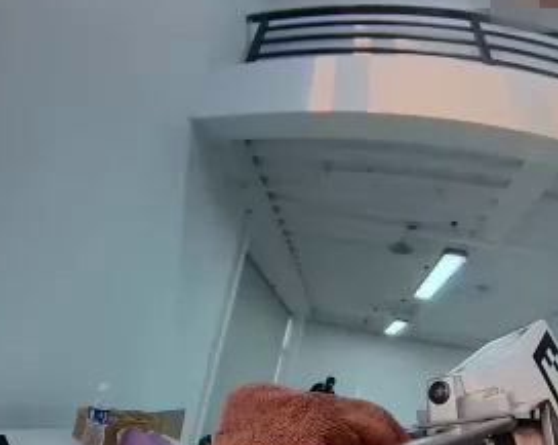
the spot at (433, 44) depth:
1.9 meters.
depth reading for the spot at (226, 87):
1.8 meters.
more remote of the spot at (392, 366) and the spot at (152, 85):
The spot at (392, 366).
camera distance difference the spot at (241, 212) vs the spot at (440, 68):
1.0 meters.
